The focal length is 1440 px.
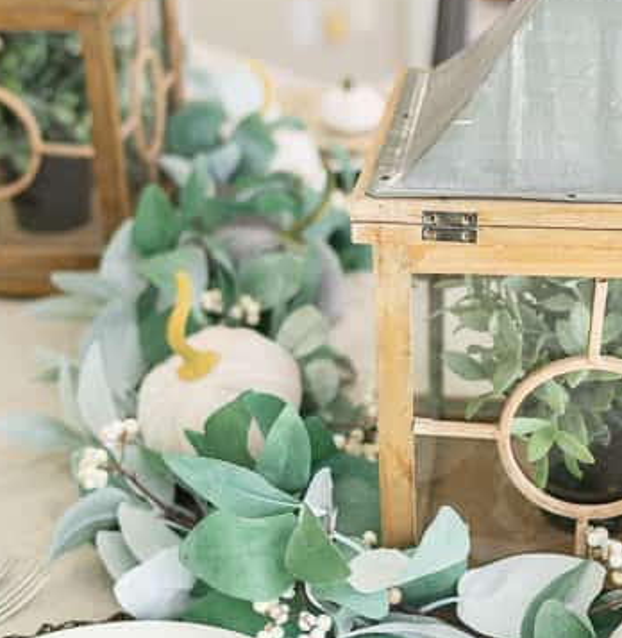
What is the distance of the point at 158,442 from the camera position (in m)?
0.94

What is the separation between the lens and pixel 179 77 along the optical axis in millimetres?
1444

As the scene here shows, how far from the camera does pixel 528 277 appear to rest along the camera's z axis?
2.46 ft

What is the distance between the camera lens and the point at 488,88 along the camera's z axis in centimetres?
74

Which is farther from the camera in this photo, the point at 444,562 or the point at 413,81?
the point at 413,81

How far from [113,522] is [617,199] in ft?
1.28

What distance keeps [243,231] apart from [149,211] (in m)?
0.08

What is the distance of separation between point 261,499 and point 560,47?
0.97 feet

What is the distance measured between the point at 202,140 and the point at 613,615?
727 millimetres

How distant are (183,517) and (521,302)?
0.28 m

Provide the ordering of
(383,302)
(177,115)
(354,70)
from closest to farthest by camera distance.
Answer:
(383,302), (177,115), (354,70)

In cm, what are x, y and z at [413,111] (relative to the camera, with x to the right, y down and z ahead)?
(6, -12, 85)

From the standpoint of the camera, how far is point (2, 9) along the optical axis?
1.20 metres

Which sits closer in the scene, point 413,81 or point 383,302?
point 383,302

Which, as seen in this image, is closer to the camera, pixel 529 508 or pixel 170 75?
pixel 529 508

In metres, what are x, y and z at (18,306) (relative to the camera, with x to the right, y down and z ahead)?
(-0.26, -0.01, 1.32)

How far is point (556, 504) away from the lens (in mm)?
787

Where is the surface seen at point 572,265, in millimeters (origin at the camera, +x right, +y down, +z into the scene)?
(134, -28, 732)

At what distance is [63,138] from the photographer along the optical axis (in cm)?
126

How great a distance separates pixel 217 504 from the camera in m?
0.80

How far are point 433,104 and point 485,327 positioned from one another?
5.3 inches

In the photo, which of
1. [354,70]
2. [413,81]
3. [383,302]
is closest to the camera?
[383,302]

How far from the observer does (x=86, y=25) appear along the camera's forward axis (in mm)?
1195
